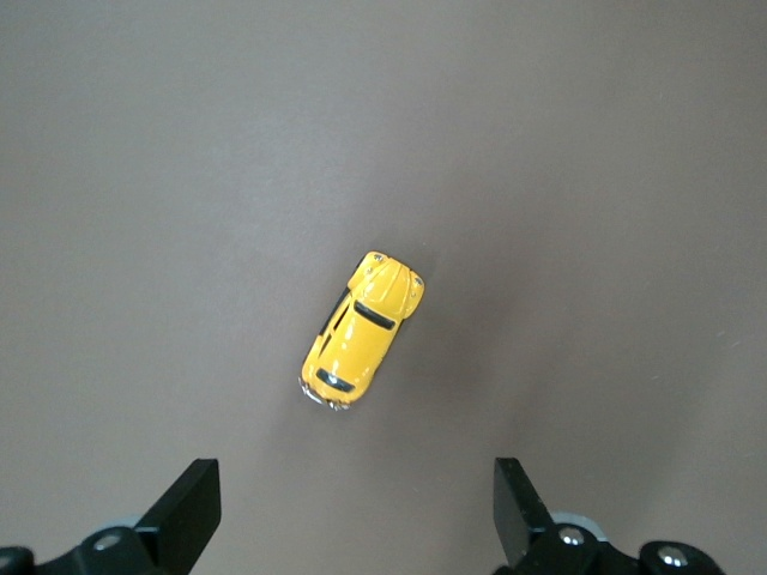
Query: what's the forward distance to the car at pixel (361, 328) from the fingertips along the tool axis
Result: 132 mm
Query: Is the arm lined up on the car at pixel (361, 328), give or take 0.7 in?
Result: no
